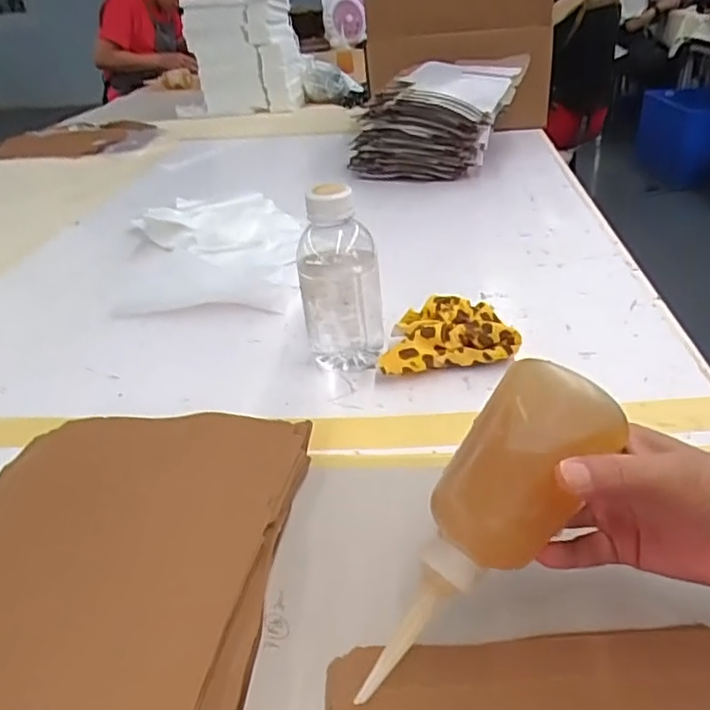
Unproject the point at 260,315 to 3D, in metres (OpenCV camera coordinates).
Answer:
(-0.104, -0.043, 0.671)

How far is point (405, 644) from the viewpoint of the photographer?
28.6 centimetres

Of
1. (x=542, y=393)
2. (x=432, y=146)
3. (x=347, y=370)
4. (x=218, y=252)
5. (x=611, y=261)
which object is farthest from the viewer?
(x=432, y=146)

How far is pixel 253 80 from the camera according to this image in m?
1.718

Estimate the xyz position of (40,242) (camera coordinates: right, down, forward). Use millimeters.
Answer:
(-521, -187, 1019)

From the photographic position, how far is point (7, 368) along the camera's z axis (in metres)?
0.620

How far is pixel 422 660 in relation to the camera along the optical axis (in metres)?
0.308

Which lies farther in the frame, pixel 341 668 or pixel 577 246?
pixel 577 246

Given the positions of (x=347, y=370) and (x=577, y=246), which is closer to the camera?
(x=347, y=370)

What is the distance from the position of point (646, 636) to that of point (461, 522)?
12.0 cm

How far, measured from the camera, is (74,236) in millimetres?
973

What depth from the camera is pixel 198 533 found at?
15.21 inches

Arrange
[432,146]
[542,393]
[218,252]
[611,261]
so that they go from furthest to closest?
[432,146]
[218,252]
[611,261]
[542,393]

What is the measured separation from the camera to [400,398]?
1.692 feet

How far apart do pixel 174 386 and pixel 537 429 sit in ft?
1.207

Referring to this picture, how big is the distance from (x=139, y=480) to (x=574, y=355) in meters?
0.375

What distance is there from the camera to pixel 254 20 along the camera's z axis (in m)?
1.604

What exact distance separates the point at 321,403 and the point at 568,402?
0.269 m

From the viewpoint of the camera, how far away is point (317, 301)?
0.524 metres

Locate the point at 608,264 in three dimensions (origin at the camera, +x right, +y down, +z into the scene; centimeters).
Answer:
(28.7, -10.2, 69.7)

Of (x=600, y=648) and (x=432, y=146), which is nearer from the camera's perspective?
(x=600, y=648)

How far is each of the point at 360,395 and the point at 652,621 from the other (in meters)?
0.276

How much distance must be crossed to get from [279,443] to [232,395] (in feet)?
0.334
